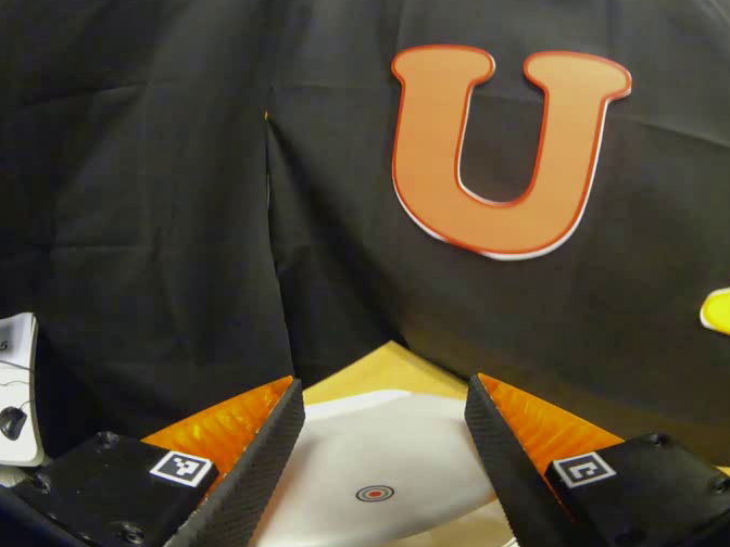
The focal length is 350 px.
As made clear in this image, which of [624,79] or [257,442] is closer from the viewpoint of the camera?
[257,442]

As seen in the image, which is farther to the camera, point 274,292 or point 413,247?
point 274,292

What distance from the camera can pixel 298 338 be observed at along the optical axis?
777mm

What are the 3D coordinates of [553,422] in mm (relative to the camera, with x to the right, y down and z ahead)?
(62, 60, 97)

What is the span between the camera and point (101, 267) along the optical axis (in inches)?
22.16

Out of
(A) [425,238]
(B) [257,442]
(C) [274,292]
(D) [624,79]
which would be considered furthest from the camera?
(C) [274,292]

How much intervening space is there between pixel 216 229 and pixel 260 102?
289 millimetres

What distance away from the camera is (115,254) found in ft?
1.857

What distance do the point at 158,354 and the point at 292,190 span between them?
1.791 feet

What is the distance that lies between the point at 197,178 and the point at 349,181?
297mm

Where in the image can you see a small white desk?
[10, 373]

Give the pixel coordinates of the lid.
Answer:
(376,485)

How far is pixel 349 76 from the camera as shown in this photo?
0.443 meters

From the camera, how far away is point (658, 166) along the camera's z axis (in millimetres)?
225

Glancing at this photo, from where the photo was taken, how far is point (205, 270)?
2.170ft

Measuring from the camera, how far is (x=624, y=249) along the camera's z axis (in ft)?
0.917

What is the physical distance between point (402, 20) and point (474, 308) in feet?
1.527

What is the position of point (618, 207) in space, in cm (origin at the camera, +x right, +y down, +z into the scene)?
(24.9, -6.9, 27.1)

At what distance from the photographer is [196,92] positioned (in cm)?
48.6
